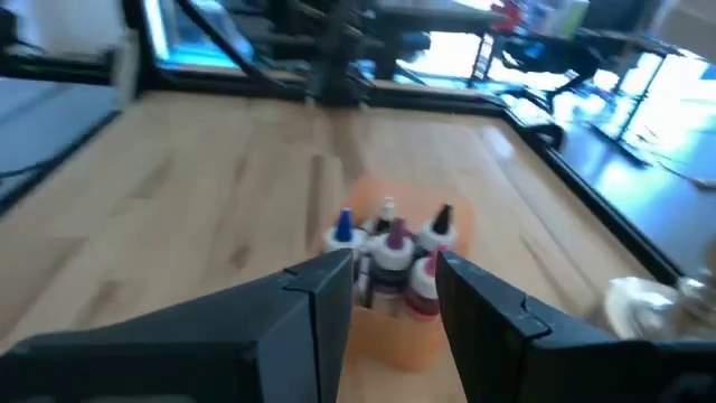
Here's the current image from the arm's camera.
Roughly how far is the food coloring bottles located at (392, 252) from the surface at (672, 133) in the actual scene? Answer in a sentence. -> The distance of the food coloring bottles located at (392, 252) from the surface at (672, 133) is about 4039 mm.
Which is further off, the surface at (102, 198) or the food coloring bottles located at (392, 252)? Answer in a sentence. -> Between the surface at (102, 198) and the food coloring bottles located at (392, 252), the greater distance from the camera belongs to the surface at (102, 198).
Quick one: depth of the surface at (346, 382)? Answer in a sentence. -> As far as I can tell, the surface at (346, 382) is 274 mm from the camera.
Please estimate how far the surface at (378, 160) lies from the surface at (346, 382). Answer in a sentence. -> The distance from the surface at (378, 160) to the surface at (346, 382) is 353 mm.
